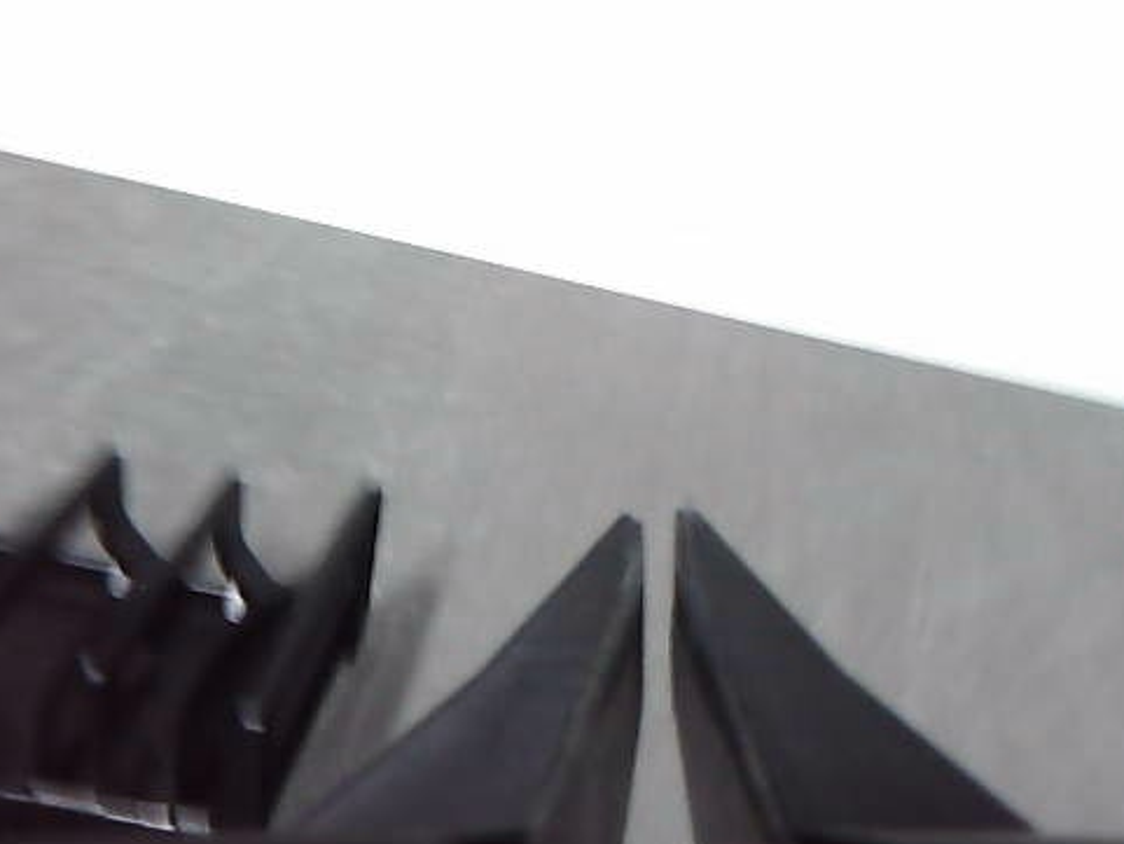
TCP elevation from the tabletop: 0.245 m.
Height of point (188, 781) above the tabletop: 0.029 m.
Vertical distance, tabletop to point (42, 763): 0.028 m.
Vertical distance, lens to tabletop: 0.323 m.
